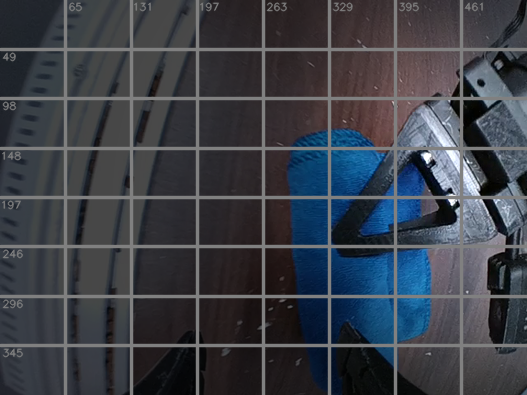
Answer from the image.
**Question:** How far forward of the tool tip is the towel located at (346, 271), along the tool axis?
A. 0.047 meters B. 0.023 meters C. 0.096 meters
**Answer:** A. 0.047 meters

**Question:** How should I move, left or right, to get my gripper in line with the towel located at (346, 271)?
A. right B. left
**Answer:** A. right

